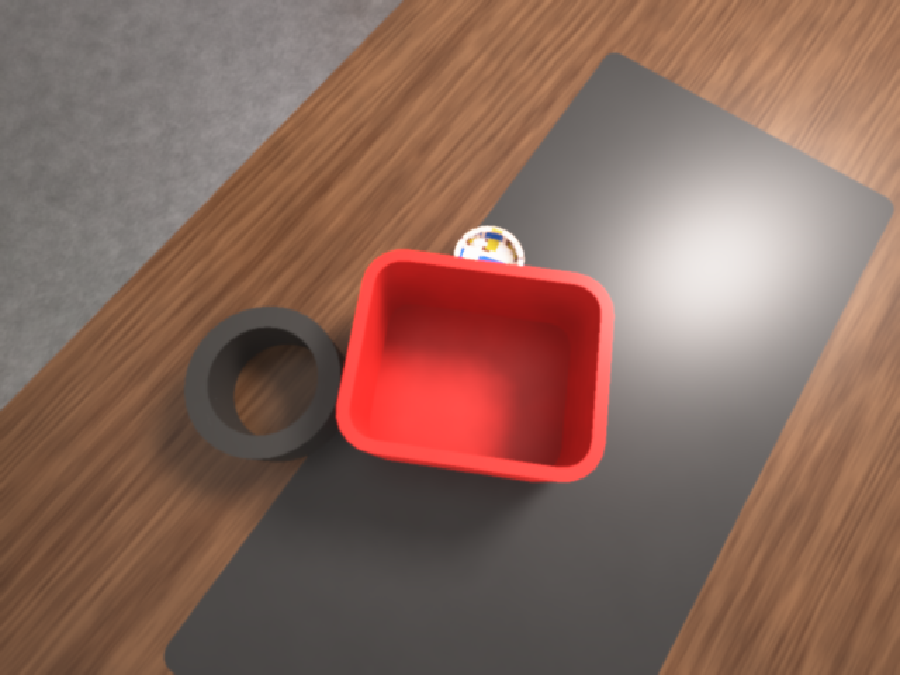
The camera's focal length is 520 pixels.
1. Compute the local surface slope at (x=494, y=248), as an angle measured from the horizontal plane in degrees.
1
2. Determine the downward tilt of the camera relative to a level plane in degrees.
74
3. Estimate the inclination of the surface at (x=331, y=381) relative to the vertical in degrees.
89
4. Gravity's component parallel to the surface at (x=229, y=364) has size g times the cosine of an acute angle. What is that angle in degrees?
0
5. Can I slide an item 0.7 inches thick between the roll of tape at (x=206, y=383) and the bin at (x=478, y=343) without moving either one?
No
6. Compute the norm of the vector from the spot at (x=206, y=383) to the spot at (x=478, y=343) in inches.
7.9
